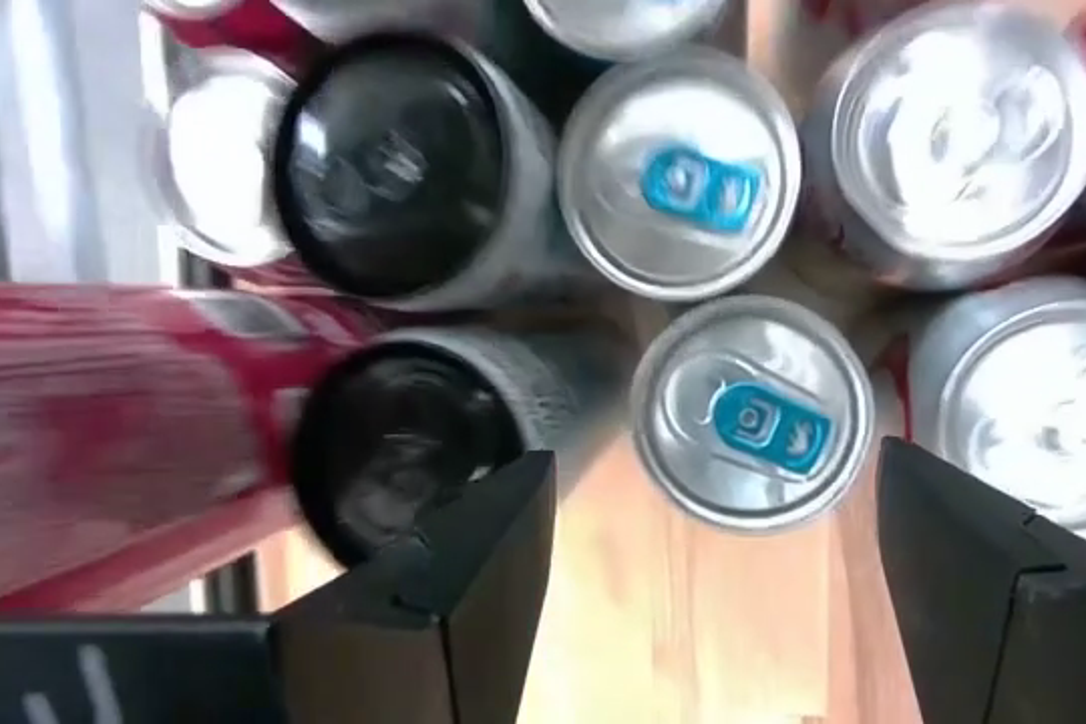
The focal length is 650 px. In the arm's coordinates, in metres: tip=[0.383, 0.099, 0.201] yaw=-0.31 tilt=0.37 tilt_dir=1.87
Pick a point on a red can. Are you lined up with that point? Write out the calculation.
Red can: at (147, 381)
Where the gripper would land: (706, 450)
Error right in the image ≈ -0.084 m
Error up in the image ≈ 0.017 m
Image right, in the arm's axes = (cos(yaw), sin(yaw)) = (cos(-0.31), sin(-0.31)) = (0.952, -0.305)
Image up, in the arm's axes = (-sin(yaw), cos(yaw)) = (0.305, 0.952)
Move = error right × image right + error up × image up = -0.084 × (0.952, -0.305) + 0.017 × (0.305, 0.952) = (-0.075, 0.042) m
New position = tip + move = (0.383, 0.099) + (-0.075, 0.042) = (0.308, 0.141) m
Length of the move = √((-0.075)² + 0.042²) = 0.086 m
Lined up (within 0.02 m)? 0.086 ≥ 0.02, so no
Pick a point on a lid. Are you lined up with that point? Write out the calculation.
Lid: at (751, 385)
Where the gripper would land: (706, 450)
Error right in the image ≈ 0.009 m
Error up in the image ≈ 0.014 m
Image right, in the arm's axes = (cos(yaw), sin(yaw)) = (cos(-0.31), sin(-0.31)) = (0.952, -0.305)
Image up, in the arm's axes = (-sin(yaw), cos(yaw)) = (0.305, 0.952)
Move = error right × image right + error up × image up = 0.009 × (0.952, -0.305) + 0.014 × (0.305, 0.952) = (0.013, 0.011) m
New position = tip + move = (0.383, 0.099) + (0.013, 0.011) = (0.396, 0.110) m
Length of the move = √(0.013² + 0.011²) = 0.017 m
Lined up (within 0.02 m)? 0.017 < 0.02, so yes
